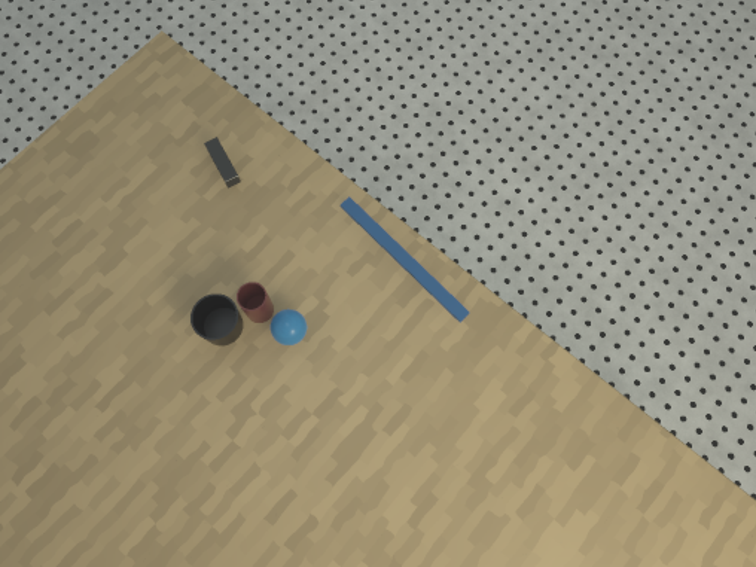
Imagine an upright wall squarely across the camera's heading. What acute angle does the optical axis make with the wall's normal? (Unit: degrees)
72
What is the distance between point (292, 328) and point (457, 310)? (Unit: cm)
19.9
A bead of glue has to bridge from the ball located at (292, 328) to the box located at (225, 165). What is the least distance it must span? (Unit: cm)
18.8
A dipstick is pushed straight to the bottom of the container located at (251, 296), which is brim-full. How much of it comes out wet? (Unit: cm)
4.8
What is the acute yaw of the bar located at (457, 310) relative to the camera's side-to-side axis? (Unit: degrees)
46
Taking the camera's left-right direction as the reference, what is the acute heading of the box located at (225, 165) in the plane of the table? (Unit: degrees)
61
